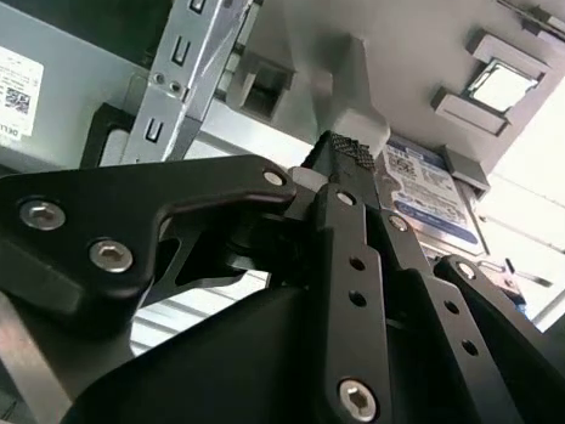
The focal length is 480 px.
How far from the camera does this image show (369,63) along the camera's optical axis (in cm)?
34.2

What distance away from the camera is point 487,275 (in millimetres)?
259

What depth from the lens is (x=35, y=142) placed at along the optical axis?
227 mm

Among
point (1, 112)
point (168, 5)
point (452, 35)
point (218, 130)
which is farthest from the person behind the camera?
point (218, 130)

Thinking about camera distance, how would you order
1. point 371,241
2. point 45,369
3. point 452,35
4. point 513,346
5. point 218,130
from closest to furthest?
point 45,369 < point 513,346 < point 371,241 < point 452,35 < point 218,130

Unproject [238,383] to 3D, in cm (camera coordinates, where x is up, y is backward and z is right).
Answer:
(-2.4, -6.8, -0.6)

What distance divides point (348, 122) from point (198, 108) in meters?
0.18

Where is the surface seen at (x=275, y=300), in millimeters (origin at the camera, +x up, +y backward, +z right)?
(-16, -87, -1)

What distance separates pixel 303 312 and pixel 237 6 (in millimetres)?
191

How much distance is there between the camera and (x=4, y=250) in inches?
2.72

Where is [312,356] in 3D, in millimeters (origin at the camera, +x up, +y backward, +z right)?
(-21, -69, 4)

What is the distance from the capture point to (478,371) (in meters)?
0.08

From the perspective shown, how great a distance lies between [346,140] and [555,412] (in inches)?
4.00

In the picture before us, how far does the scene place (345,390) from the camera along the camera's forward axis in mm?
65

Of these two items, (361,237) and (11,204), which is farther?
(361,237)

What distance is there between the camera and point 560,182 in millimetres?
393

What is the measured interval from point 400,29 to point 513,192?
177mm

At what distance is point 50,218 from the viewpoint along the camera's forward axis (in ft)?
0.25

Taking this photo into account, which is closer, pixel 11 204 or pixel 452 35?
pixel 11 204

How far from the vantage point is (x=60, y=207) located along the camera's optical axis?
0.255 ft

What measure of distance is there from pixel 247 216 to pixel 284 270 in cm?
1.6

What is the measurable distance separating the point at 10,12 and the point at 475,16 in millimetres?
275

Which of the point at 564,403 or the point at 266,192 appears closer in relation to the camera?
the point at 564,403
